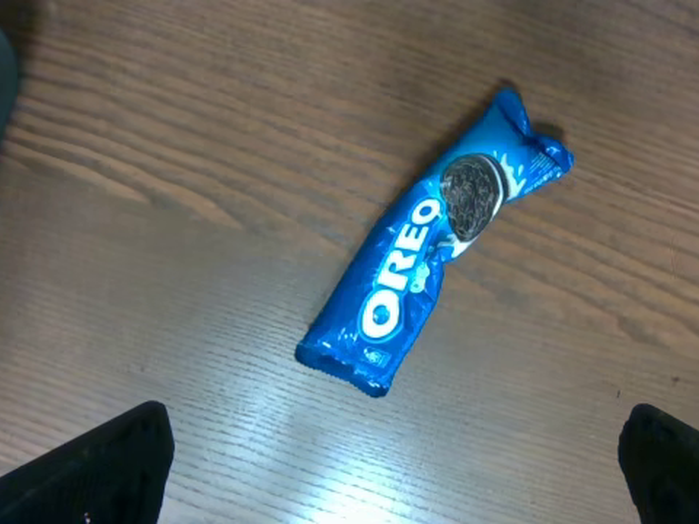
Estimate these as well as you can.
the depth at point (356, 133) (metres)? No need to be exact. 0.29 m.
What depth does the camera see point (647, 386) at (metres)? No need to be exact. 0.29 m.
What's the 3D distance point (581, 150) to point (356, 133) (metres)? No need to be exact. 0.14 m.
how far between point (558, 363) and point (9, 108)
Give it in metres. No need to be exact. 0.37 m.
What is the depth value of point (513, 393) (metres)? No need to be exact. 0.29 m.
